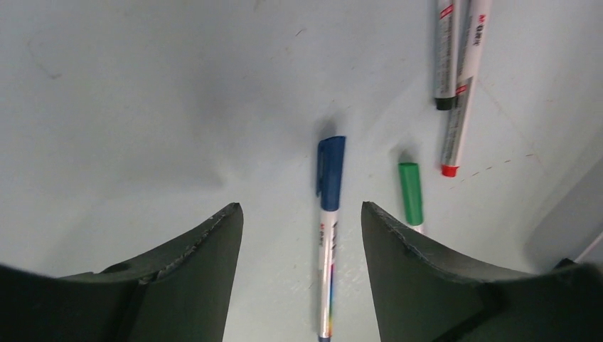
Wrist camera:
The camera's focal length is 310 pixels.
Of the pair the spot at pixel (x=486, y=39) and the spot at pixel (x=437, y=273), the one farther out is the spot at pixel (x=486, y=39).
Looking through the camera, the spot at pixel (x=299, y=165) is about 168 millimetres away.
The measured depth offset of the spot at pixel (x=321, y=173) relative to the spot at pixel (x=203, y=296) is 79 millimetres.
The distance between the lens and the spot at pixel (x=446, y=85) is 169 millimetres.
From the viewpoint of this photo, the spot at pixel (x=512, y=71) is 189 millimetres away.
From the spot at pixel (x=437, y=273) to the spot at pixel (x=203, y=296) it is 66 millimetres.
